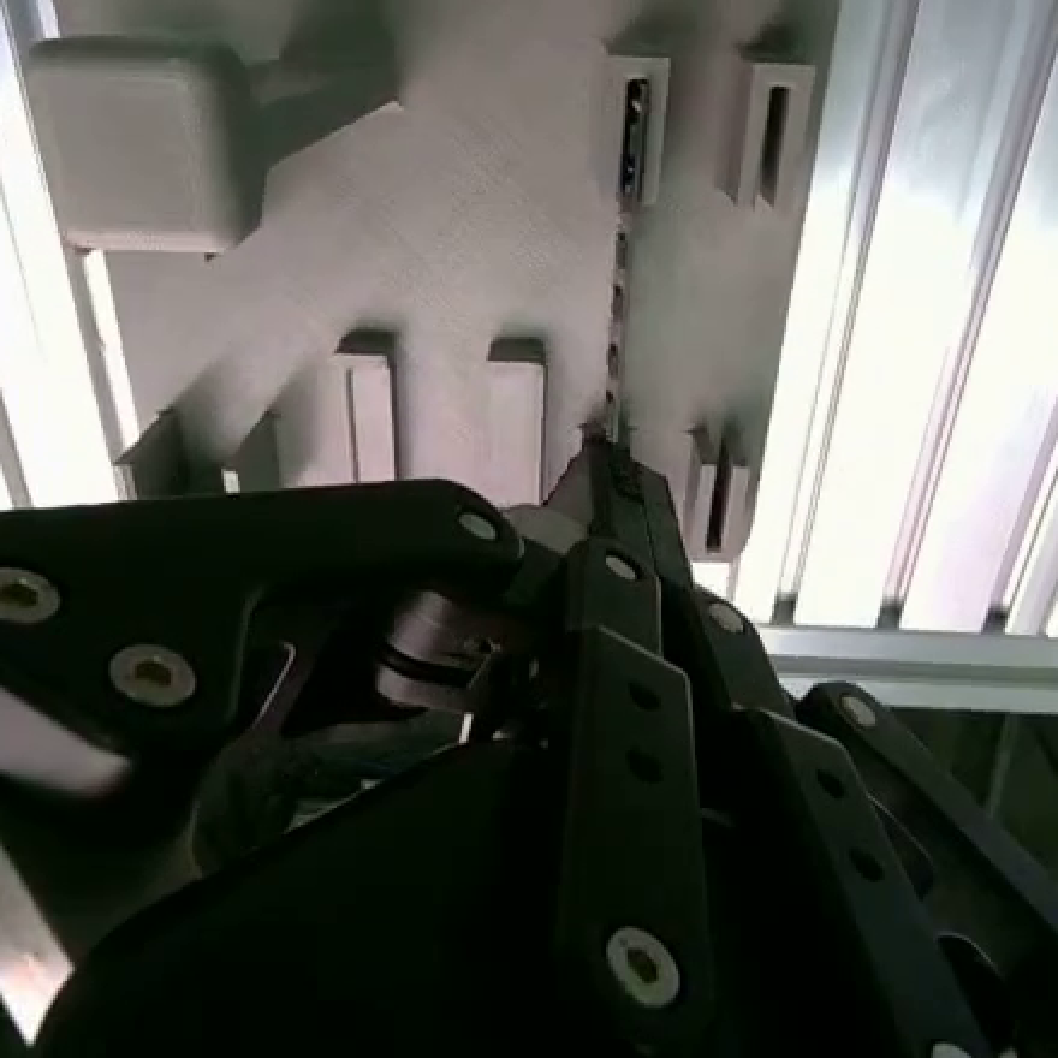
### wondering how long the grey holder block at (770,138) is
Answer in cm.
3.3 cm.

### Could you tell me the width of the grey holder block at (770,138)? Answer in cm.
1.8 cm.

